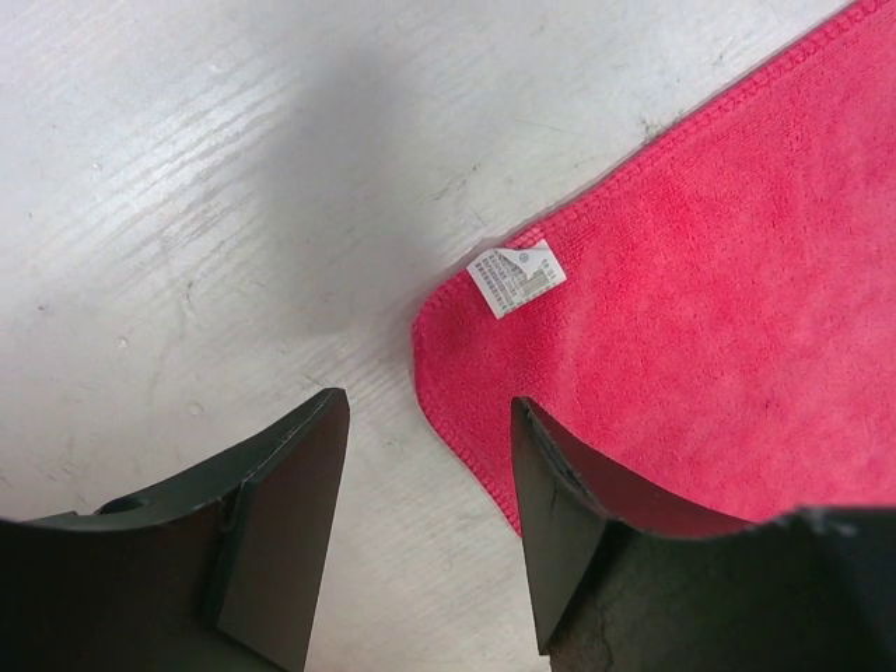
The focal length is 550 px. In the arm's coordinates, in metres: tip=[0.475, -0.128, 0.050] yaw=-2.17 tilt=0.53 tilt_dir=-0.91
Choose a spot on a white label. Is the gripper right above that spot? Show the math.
White label: pixel (508, 276)
Going straight down, the gripper lands at: (414, 359)
Error right in the image: about 0.030 m
Error up in the image: about 0.028 m
Image right, in the arm's axes = (cos(yaw), sin(yaw)) = (cos(-2.17), sin(-2.17)) = (-0.564, -0.826)
Image up, in the arm's axes = (-sin(yaw), cos(yaw)) = (0.826, -0.564)
Move = error right * image right + error up * image up = 0.030 * (-0.564, -0.826) + 0.028 * (0.826, -0.564) = (0.006, -0.041) m
New position = tip + move = (0.475, -0.128) + (0.006, -0.041) = (0.481, -0.169) m
Length of the move = sqrt(0.006^2 + (-0.041)^2) = 0.041 m
Lined up (within 0.02 m)? 0.041 >= 0.02, so no
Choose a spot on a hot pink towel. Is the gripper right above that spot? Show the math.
Hot pink towel: pixel (714, 343)
Going straight down, the gripper lands at: (414, 359)
Error right in the image: about 0.108 m
Error up in the image: about -0.001 m
Image right, in the arm's axes = (cos(yaw), sin(yaw)) = (cos(-2.17), sin(-2.17)) = (-0.564, -0.826)
Image up, in the arm's axes = (-sin(yaw), cos(yaw)) = (0.826, -0.564)
Move = error right * image right + error up * image up = 0.108 * (-0.564, -0.826) + (-0.001) * (0.826, -0.564) = (-0.062, -0.089) m
New position = tip + move = (0.475, -0.128) + (-0.062, -0.089) = (0.413, -0.217) m
Length of the move = sqrt((-0.062)^2 + (-0.089)^2) = 0.108 m
Lined up (within 0.02 m)? 0.108 >= 0.02, so no
